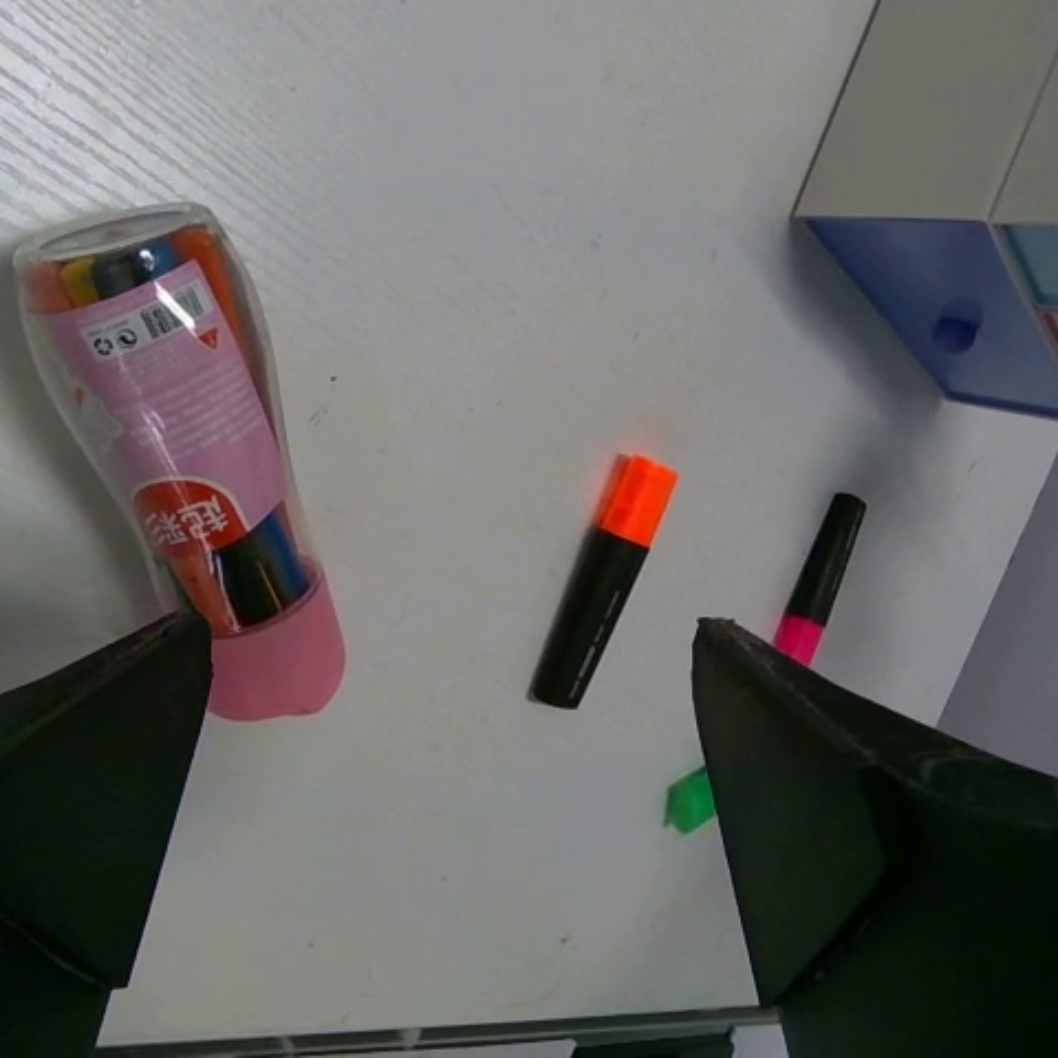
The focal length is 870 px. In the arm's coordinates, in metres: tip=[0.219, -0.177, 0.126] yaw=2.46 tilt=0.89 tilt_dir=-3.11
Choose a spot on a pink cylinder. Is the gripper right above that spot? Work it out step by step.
Pink cylinder: pixel (197, 474)
Going straight down, the gripper lands at: (241, 531)
Gap right in the image ≈ -0.009 m
Gap up in the image ≈ 0.014 m
Image right, in the arm's axes = (cos(yaw), sin(yaw)) = (cos(2.46), sin(2.46)) = (-0.777, 0.630)
Image up, in the arm's axes = (-sin(yaw), cos(yaw)) = (-0.630, -0.777)
Move = gap right × image right + gap up × image up = -0.009 × (-0.777, 0.630) + 0.014 × (-0.630, -0.777) = (-0.002, -0.017) m
New position = tip + move = (0.219, -0.177) + (-0.002, -0.017) = (0.217, -0.194) m
Length of the move = √((-0.002)² + (-0.017)²) = 0.017 m
Lined up (within 0.02 m)? 0.017 < 0.02, so yes
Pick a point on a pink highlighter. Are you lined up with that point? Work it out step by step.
Pink highlighter: pixel (816, 578)
Going straight down, the gripper lands at: (241, 531)
Gap right in the image ≈ 0.339 m
Gap up in the image ≈ -0.115 m
Image right, in the arm's axes = (cos(yaw), sin(yaw)) = (cos(2.46), sin(2.46)) = (-0.777, 0.630)
Image up, in the arm's axes = (-sin(yaw), cos(yaw)) = (-0.630, -0.777)
Move = gap right × image right + gap up × image up = 0.339 × (-0.777, 0.630) + (-0.115) × (-0.630, -0.777) = (-0.191, 0.303) m
New position = tip + move = (0.219, -0.177) + (-0.191, 0.303) = (0.028, 0.126) m
Length of the move = √((-0.191)² + 0.303²) = 0.358 m
Lined up (within 0.02 m)? 0.358 ≥ 0.02, so no
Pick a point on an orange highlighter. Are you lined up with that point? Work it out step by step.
Orange highlighter: pixel (602, 578)
Going straight down, the gripper lands at: (241, 531)
Gap right in the image ≈ 0.161 m
Gap up in the image ≈ -0.065 m
Image right, in the arm's axes = (cos(yaw), sin(yaw)) = (cos(2.46), sin(2.46)) = (-0.777, 0.630)
Image up, in the arm's axes = (-sin(yaw), cos(yaw)) = (-0.630, -0.777)
Move = gap right × image right + gap up × image up = 0.161 × (-0.777, 0.630) + (-0.065) × (-0.630, -0.777) = (-0.084, 0.152) m
New position = tip + move = (0.219, -0.177) + (-0.084, 0.152) = (0.135, -0.025) m
Length of the move = √((-0.084)² + 0.152²) = 0.174 m
Lined up (within 0.02 m)? 0.174 ≥ 0.02, so no
